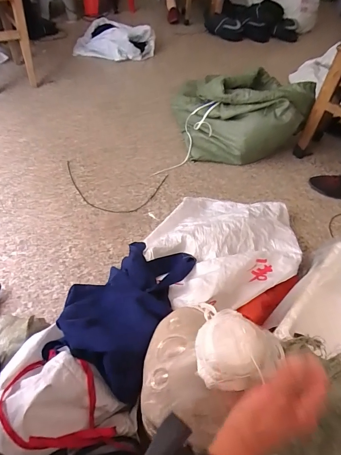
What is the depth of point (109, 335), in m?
0.618
